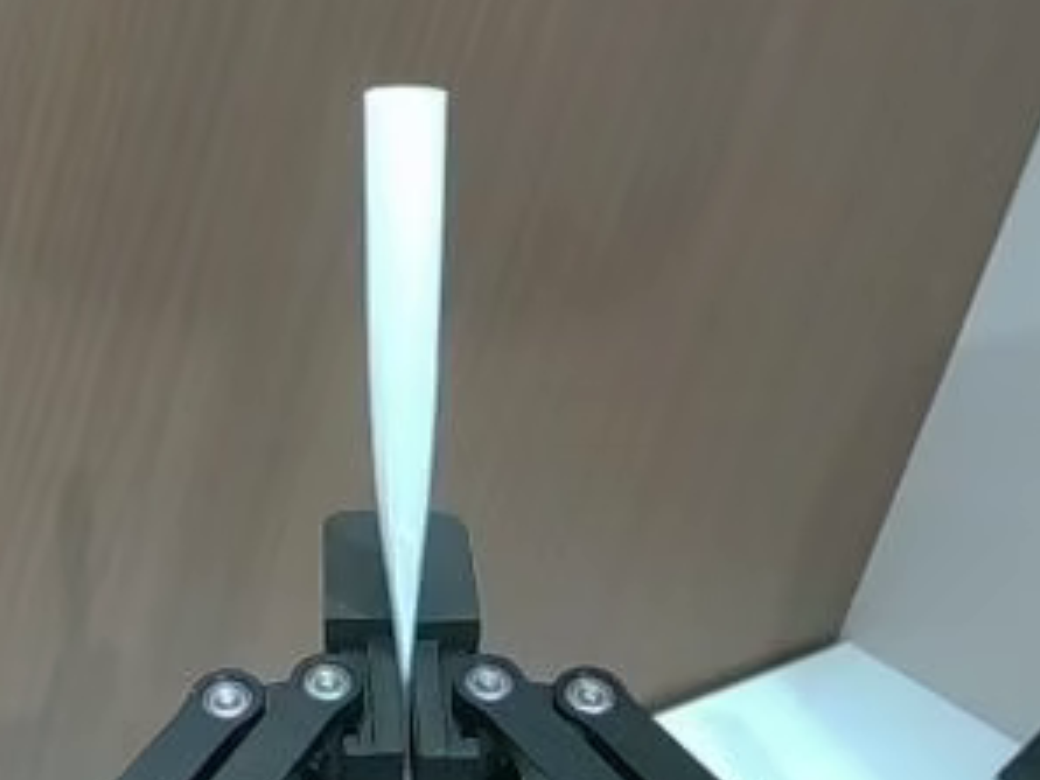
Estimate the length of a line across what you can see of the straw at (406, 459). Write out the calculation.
Physical size ≈ 7.3 cm
Endpoints: (406, 85), (406, 718)
Apparent size = 718 - 85 = 633 px
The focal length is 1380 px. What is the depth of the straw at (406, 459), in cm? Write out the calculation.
Depth = focal length × physical size / apparent size = 1380 × 7.3 / 633 = 15.9 cm
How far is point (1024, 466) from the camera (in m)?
0.658
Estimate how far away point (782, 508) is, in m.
0.660
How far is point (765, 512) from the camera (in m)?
0.650
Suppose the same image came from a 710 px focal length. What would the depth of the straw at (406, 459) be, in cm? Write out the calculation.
Depth = focal length × physical size / apparent size = 710 × 7.3 / 633 = 8.2 cm
